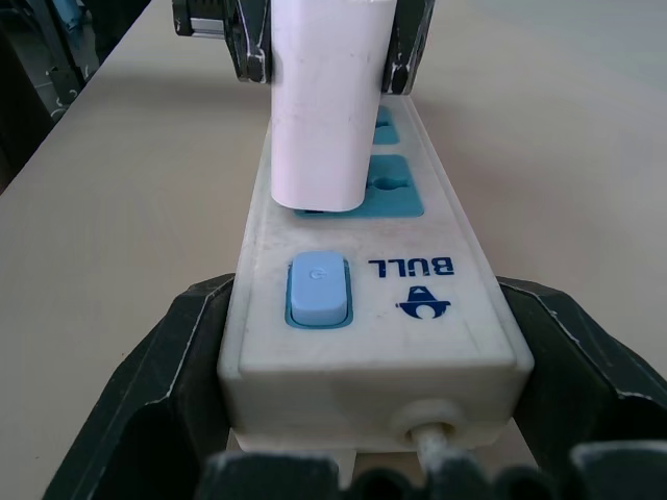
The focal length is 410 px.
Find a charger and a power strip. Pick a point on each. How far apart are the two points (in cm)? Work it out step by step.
Charger: at (319, 115), depth ≈ 8.2 cm
Power strip: at (418, 343), depth ≈ 7.2 cm
Offset across the image ≈ 4.6 cm
Depth offset = 8.2 − 7.2 = 1.0 cm
Straight-line distance = √(offset across the image² + depth offset²) = √(4.6² + 1.0²) = 4.7 cm
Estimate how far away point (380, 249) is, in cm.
9.0
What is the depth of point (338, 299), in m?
0.076
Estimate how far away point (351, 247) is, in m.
0.090
